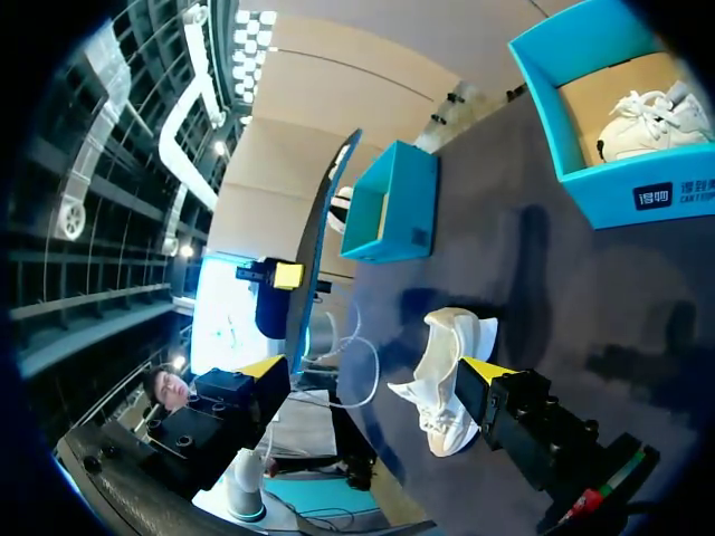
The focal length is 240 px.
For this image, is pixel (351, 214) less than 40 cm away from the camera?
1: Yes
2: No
2

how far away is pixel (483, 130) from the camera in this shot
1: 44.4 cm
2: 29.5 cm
1

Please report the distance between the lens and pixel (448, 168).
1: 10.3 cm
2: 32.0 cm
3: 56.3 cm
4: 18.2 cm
3

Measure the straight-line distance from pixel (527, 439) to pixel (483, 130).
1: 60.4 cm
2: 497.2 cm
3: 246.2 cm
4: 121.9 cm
1

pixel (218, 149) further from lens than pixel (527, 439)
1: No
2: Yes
2

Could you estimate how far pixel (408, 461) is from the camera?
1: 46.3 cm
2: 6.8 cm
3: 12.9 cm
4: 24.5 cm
1

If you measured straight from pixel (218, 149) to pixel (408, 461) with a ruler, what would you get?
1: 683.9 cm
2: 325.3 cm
1

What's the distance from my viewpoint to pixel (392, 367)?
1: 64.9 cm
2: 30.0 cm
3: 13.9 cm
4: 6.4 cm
1

